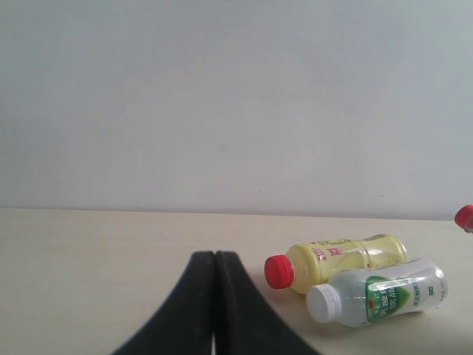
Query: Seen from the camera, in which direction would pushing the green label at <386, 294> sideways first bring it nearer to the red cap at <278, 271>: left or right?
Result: Left.
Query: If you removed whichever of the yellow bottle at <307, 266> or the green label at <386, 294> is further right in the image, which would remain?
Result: The yellow bottle.
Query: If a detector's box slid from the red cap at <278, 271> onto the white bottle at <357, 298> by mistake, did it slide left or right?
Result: Right.
